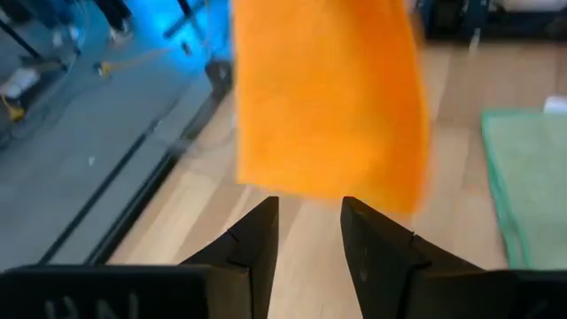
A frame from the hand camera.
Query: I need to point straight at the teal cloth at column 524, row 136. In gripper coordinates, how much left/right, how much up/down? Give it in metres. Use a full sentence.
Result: To center the teal cloth at column 524, row 136 on the tool axis, the gripper moves 0.30 metres to the right and 0.04 metres down.
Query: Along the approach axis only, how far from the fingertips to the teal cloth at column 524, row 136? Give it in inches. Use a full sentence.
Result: In the pointing direction, the distance still to close between the jaws and the teal cloth at column 524, row 136 is 10 inches.
